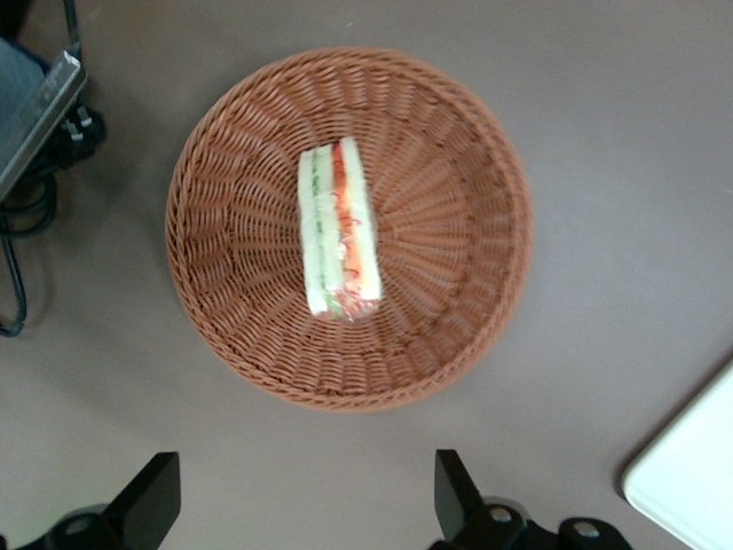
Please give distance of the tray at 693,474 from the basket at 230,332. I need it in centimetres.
I get 49.4 centimetres.

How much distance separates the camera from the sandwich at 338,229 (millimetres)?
That's 312 millimetres.

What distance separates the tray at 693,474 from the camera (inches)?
Looks like 18.3 inches.

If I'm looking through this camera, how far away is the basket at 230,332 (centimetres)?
The camera is 38.6 centimetres from the basket at 230,332.

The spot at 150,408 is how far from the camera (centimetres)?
Roughly 44.5 centimetres from the viewpoint.

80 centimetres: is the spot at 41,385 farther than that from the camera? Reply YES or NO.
NO

